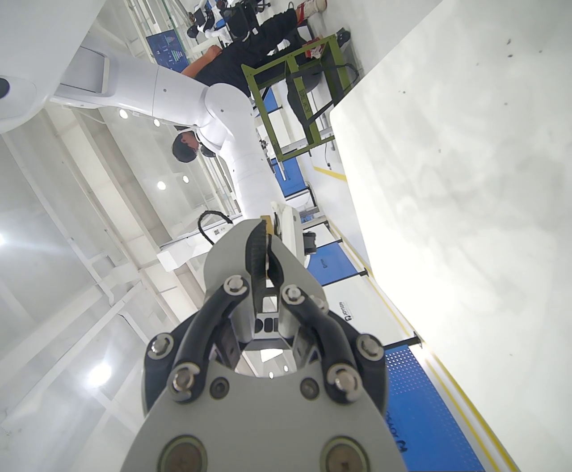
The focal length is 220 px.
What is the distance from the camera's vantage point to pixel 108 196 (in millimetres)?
3300

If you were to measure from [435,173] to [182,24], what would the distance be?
231.59 inches

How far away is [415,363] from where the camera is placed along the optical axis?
2.070 metres

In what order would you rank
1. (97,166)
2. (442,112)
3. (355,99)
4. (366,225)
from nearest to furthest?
(442,112) < (355,99) < (366,225) < (97,166)

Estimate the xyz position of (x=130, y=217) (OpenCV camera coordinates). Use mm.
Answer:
(-2292, -341, 3447)

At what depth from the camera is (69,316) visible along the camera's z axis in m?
2.375

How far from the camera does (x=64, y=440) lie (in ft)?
6.154

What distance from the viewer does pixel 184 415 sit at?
0.174ft

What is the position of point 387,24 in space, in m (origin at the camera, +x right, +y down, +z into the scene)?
(0.608, -1.107, 1.012)

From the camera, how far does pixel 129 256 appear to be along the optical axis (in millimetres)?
3620

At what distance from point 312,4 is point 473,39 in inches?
86.97

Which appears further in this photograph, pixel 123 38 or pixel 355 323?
pixel 123 38

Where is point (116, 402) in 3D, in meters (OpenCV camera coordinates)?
(-1.962, 2.094, 2.539)

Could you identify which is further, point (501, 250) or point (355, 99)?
point (355, 99)

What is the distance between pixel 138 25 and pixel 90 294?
5.124m

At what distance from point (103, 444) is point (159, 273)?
238.7 cm

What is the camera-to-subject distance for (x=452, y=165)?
23.8 centimetres

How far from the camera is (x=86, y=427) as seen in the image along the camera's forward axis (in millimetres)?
2116

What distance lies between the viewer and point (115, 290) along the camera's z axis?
3.120 m

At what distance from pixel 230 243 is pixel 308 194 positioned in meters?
6.287

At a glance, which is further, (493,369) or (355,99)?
(355,99)

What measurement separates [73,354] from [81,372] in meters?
0.237

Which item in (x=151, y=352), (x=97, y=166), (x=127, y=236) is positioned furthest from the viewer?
(x=127, y=236)
